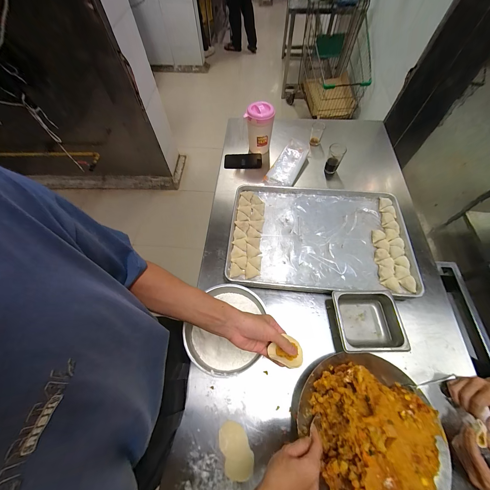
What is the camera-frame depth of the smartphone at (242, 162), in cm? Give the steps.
Edge pixels: (224, 161), (261, 160)
Actual size across the view ~ 17.6 cm
Size in pixels = sqrt((261 - 224)**2 + (161 - 160)**2) = 37 px
Focal length ~ 210 px
Depth = focal length * actual size / size in pixels = 210 * 17.6 / 37 = 99.9 cm
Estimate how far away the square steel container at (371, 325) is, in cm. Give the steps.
Edge pixels: (332, 293), (410, 350)
Actual size across the view ~ 27.1 cm
Size in pixels = sqrt((410 - 332)**2 + (350 - 293)**2) = 97 px
Depth = focal length * actual size / size in pixels = 210 * 27.1 / 97 = 58.7 cm
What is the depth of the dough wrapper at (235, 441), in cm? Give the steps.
Edge pixels: (232, 420), (232, 457)
Actual size across the view ~ 8.9 cm
Size in pixels = 457 - 420 = 37 px
Depth = focal length * actual size / size in pixels = 210 * 8.9 / 37 = 50.5 cm
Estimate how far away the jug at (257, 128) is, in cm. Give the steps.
Edge pixels: (261, 101), (253, 153)
Actual size across the view ~ 23.1 cm
Size in pixels = sqrt((261 - 253)**2 + (153 - 101)**2) = 53 px
Depth = focal length * actual size / size in pixels = 210 * 23.1 / 53 = 91.5 cm
